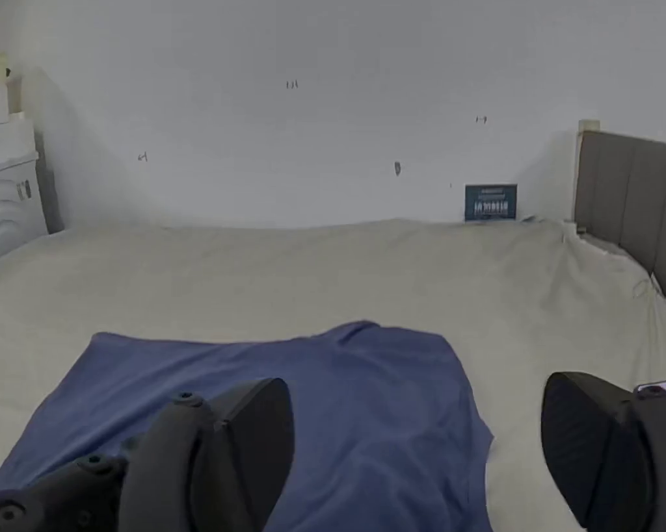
**What depth does the camera see pixel 190,107 at? A rough figure will do.**
I'd estimate 1.20 meters.

**distance camera pixel 354,511
A rough figure will do.**
That's 0.32 meters.

**Who's closer to the camera, pixel 110,310 or pixel 393,201?**
It looks like pixel 110,310 is nearer.

**Distance from pixel 354,511 to pixel 110,310? A rough figure will do.**
About 0.66 meters.

